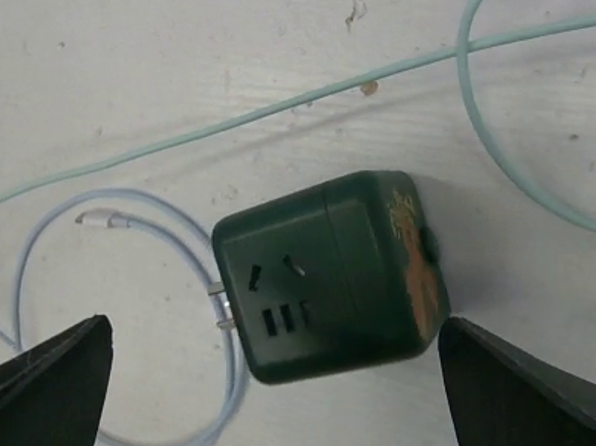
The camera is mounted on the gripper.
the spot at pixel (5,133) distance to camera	12 inches.
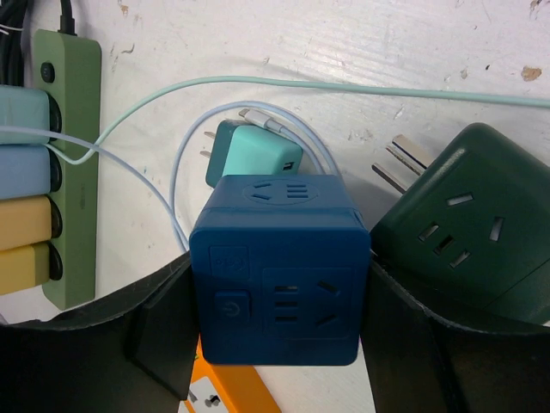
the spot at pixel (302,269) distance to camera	4 inches.
